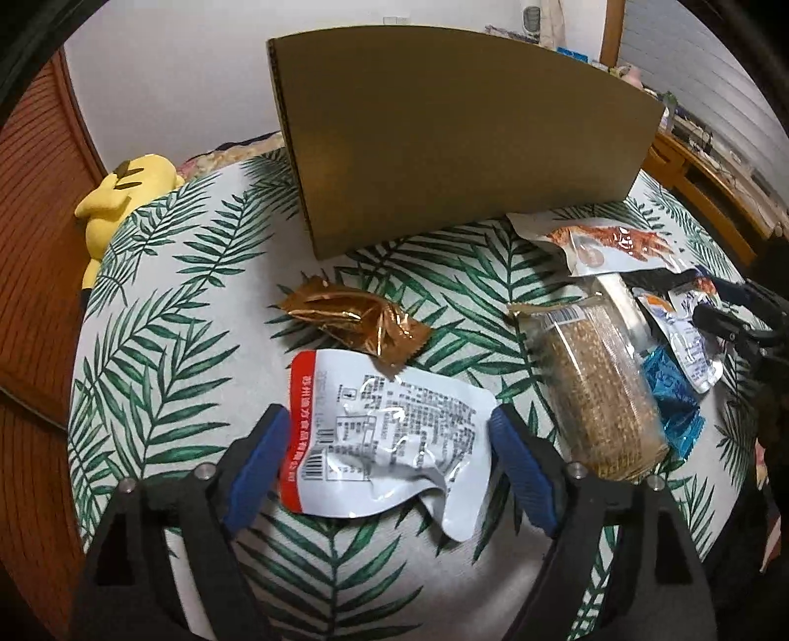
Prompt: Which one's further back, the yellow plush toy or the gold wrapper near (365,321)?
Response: yellow plush toy

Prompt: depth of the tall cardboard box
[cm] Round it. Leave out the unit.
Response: 12

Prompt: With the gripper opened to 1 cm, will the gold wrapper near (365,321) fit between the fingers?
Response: no

